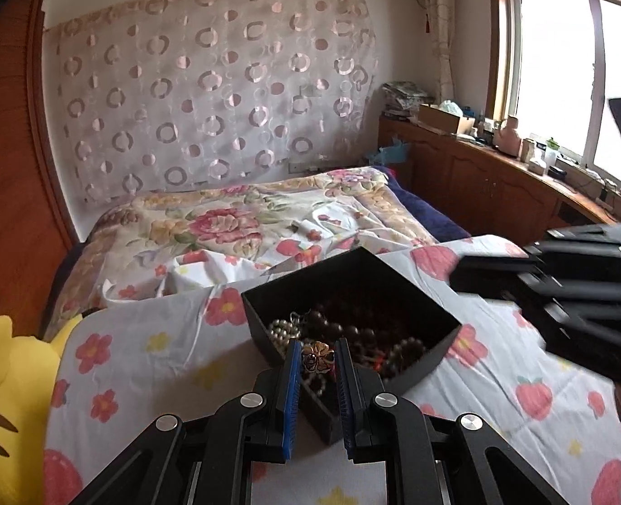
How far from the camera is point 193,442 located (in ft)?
0.195

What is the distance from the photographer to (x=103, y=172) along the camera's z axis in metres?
1.503

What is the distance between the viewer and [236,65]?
4.893ft

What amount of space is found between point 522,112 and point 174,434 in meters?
2.238

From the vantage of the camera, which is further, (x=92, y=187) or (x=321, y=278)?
(x=92, y=187)

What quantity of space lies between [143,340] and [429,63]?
2.440 m

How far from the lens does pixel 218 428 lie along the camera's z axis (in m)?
0.062

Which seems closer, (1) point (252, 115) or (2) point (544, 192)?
(2) point (544, 192)

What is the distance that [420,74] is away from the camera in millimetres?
1830

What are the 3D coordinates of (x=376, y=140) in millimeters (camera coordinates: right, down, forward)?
(526, -928, 2106)

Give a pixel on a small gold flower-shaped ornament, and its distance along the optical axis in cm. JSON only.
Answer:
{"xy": [317, 357], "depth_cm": 12.6}

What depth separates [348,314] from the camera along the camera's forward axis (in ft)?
0.859

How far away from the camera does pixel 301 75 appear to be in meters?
1.665

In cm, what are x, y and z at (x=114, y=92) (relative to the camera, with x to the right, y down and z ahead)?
(-127.6, -108.5, 125.4)

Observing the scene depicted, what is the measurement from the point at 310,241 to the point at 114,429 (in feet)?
2.496

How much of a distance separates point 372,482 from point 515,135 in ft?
5.767

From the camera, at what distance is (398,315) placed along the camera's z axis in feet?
0.784

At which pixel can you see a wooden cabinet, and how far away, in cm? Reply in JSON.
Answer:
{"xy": [476, 187], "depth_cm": 133.9}

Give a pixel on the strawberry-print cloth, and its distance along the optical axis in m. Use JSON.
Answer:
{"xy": [160, 345], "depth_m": 0.237}

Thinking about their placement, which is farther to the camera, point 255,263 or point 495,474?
point 255,263

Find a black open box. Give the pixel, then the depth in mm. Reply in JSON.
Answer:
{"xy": [257, 326], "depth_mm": 204}
